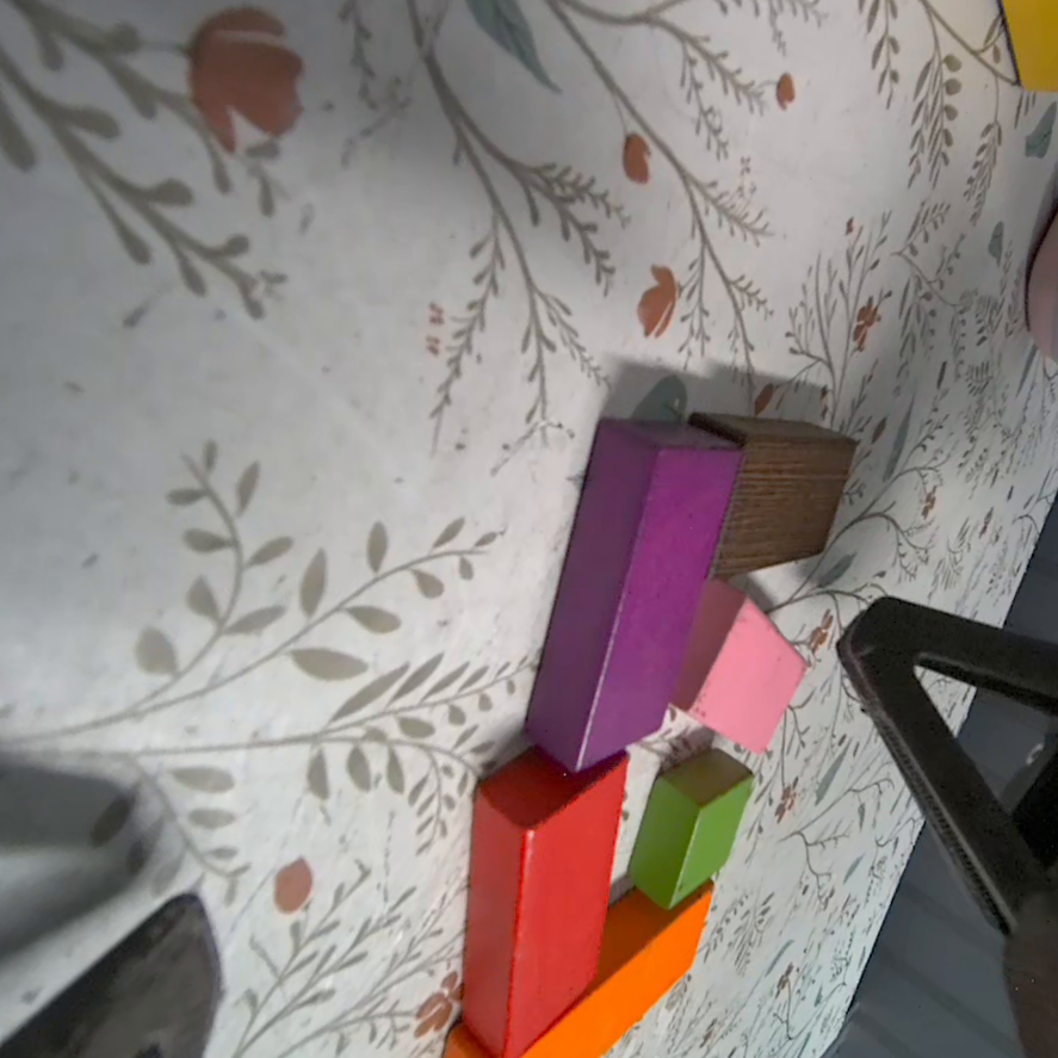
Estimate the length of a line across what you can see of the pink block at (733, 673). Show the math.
Actual size ≈ 2.7 cm
Edge pixels: (707, 727), (764, 613)
Apparent size = √((764 − 707)² + (727 − 613)²) = 127 px
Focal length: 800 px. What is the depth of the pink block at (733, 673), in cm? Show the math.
Distance = focal length × actual size / apparent size = 800 × 2.7 / 127 = 17.0 cm
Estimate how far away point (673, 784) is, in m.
0.204
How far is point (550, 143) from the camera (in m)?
0.109
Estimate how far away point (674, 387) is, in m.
0.152
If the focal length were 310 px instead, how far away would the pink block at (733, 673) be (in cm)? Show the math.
Distance = focal length × actual size / apparent size = 310 × 2.7 / 127 = 6.6 cm
